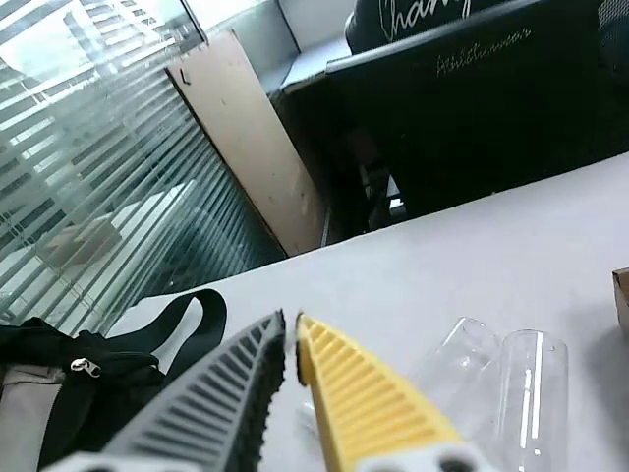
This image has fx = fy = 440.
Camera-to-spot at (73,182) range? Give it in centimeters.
72.5
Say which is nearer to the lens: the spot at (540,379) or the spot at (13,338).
spot at (540,379)
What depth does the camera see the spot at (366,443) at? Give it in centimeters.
8.3
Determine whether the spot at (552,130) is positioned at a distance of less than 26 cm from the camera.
No.
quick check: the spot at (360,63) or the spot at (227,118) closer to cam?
spot at (360,63)
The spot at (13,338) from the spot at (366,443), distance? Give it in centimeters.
41.8
